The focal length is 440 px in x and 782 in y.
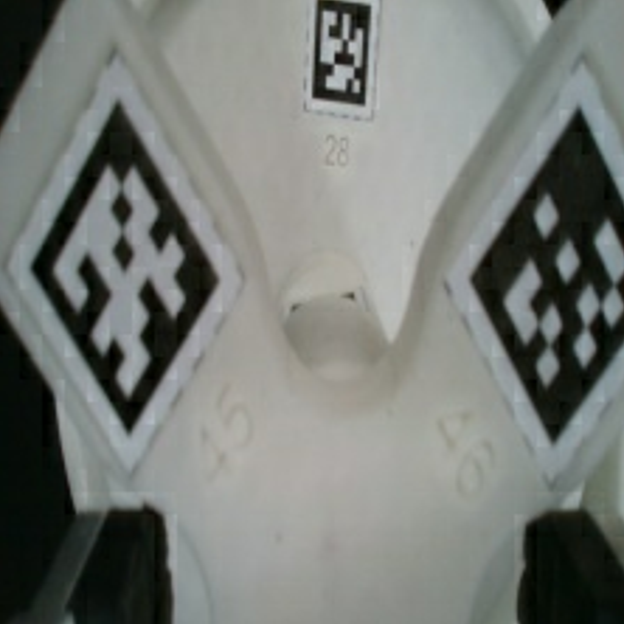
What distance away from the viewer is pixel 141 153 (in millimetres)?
63

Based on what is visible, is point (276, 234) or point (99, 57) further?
point (276, 234)

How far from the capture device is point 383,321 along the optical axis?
0.177 metres

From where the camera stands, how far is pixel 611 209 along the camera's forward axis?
0.205 feet

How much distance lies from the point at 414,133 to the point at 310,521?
0.120 m

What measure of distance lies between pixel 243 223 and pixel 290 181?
10.5 centimetres

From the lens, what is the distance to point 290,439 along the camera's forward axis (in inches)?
2.67

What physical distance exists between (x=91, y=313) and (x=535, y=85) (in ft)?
0.218

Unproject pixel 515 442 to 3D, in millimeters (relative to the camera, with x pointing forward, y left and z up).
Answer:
(67, -31, -11)

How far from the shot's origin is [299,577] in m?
0.071

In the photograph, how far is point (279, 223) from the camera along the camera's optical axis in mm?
172

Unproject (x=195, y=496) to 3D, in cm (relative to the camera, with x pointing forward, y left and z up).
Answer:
(6.9, 1.8, -1.6)

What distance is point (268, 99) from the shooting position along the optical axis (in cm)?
16.7

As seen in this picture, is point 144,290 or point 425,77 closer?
point 144,290

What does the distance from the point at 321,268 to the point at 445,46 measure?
0.065 meters

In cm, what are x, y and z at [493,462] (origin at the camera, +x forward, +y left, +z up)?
(6.7, -2.7, -1.3)

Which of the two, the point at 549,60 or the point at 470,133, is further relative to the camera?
the point at 470,133

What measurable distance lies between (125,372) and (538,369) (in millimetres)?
61

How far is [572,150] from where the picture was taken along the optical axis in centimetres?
6.2

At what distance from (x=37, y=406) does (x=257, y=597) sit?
0.153 m

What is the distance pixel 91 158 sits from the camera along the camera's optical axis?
0.207 feet
